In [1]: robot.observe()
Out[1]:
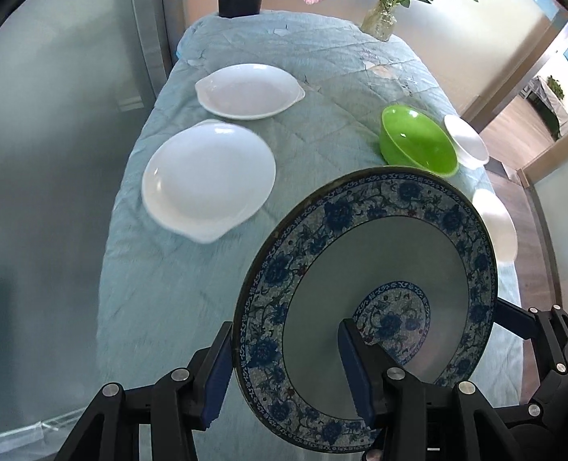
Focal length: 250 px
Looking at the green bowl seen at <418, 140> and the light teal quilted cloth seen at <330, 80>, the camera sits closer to the green bowl.
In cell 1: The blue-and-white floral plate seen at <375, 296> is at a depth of 128 mm.
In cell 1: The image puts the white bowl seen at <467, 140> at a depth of 327 mm.
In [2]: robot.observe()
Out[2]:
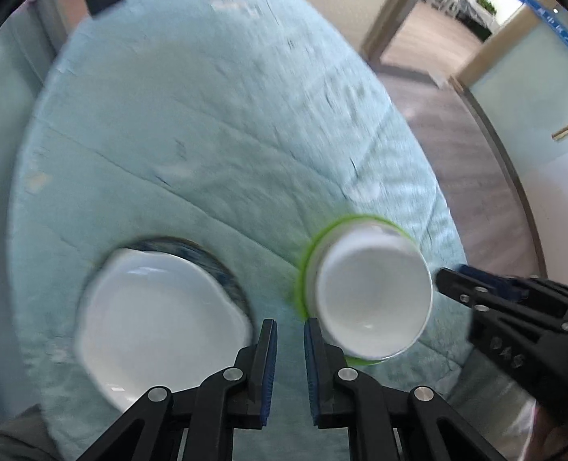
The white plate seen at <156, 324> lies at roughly 189 mm from the camera.
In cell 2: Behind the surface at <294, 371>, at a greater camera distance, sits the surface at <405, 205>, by 72 mm.
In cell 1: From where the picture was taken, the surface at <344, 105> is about 348 mm away.
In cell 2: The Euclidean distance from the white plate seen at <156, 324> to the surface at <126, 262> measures 61 mm.
